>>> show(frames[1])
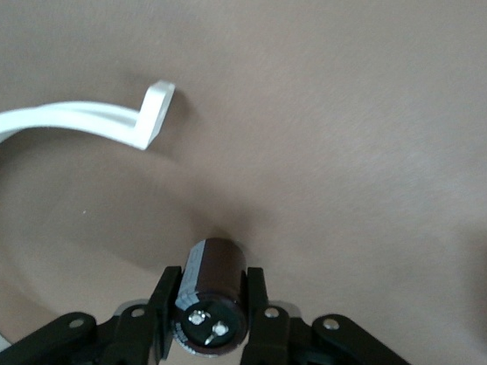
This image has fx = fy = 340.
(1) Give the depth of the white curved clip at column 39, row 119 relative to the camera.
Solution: Roughly 135 mm
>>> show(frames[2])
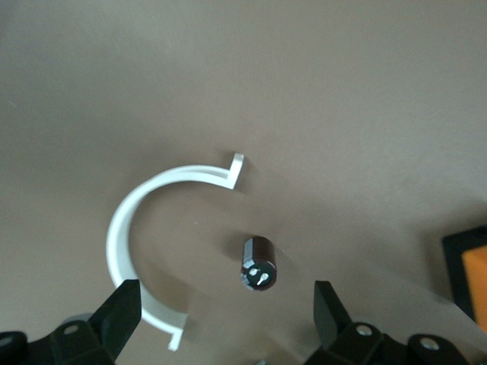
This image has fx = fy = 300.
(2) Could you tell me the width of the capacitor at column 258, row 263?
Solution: Roughly 26 mm
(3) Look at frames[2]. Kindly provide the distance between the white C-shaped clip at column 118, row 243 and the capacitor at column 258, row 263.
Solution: Roughly 128 mm
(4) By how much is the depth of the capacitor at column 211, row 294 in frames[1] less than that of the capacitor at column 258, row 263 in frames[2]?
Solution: 105 mm
